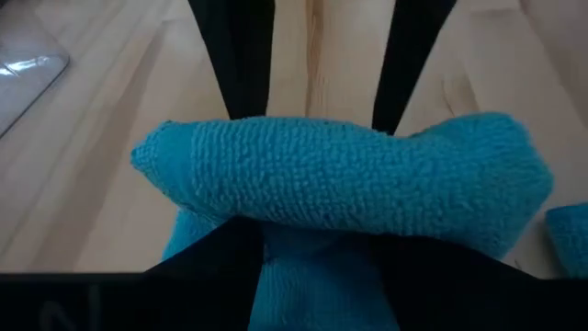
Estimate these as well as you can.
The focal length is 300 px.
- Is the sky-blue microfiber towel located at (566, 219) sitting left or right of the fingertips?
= right
